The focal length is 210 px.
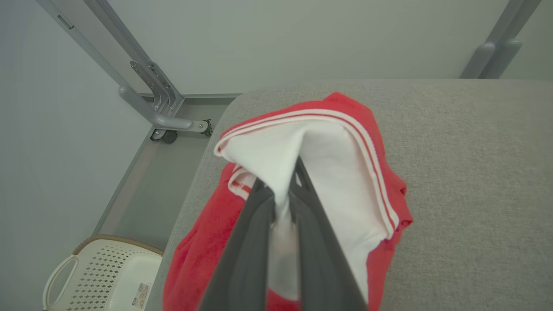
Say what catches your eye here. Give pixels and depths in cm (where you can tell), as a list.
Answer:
- white perforated plastic basket [108, 277]: 57.5 cm
- garment [345, 181]

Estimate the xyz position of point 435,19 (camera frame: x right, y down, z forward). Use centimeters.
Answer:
(35.3, -28.7, 44.6)

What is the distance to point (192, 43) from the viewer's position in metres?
0.63

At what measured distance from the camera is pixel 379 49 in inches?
20.86

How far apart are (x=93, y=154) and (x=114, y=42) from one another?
1.102 ft

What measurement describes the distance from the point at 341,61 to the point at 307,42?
4.30 inches

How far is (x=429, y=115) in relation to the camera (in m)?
0.26

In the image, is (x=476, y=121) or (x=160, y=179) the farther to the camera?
(x=160, y=179)

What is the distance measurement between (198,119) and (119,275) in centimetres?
57.7

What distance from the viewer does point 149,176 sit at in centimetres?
79.8

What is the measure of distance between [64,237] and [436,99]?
85.6 centimetres

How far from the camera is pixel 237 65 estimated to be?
667 mm

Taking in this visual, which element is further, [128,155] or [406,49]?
[128,155]

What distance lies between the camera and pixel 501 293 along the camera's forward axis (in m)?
0.15

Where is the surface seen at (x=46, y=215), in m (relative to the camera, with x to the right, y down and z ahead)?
(-0.557, 0.161, 0.476)

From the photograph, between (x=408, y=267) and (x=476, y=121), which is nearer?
(x=408, y=267)

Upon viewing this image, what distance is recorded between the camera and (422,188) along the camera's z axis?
209mm

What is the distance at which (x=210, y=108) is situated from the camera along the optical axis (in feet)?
2.85
